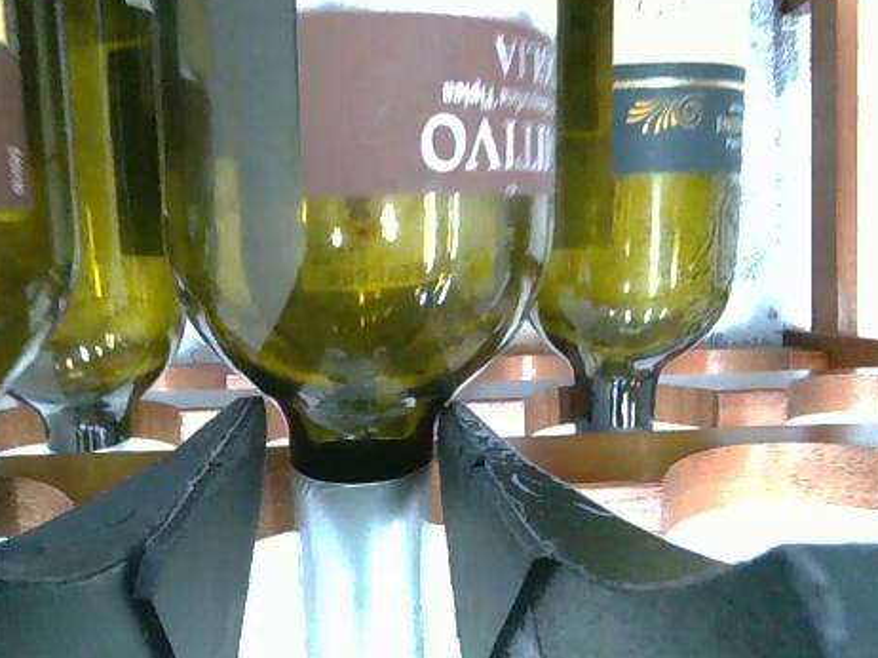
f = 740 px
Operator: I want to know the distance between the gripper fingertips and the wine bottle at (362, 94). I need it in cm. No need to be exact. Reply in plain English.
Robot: 7 cm.
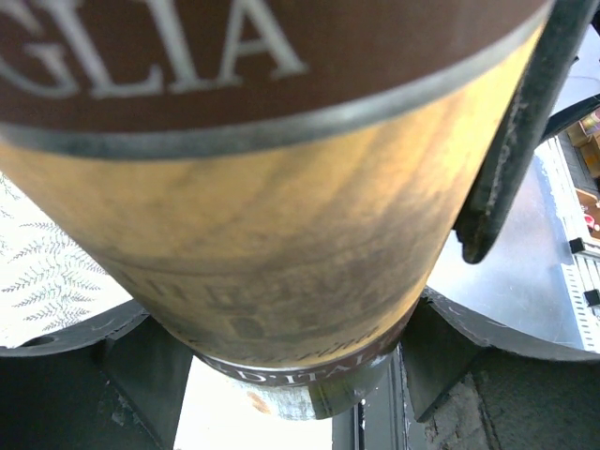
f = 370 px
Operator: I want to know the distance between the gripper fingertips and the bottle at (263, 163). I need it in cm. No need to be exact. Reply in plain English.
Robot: 11 cm.
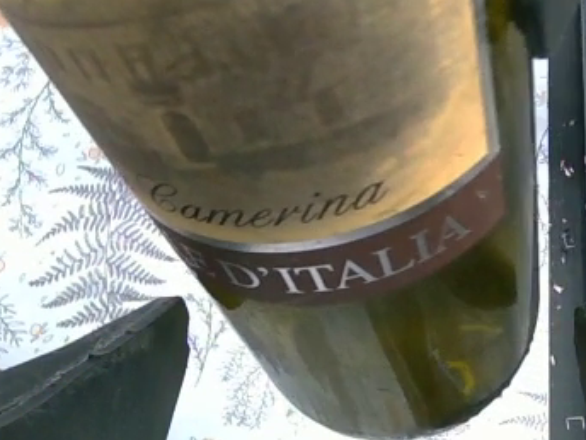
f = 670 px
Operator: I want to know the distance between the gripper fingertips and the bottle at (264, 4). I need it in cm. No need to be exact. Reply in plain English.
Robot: 9 cm.
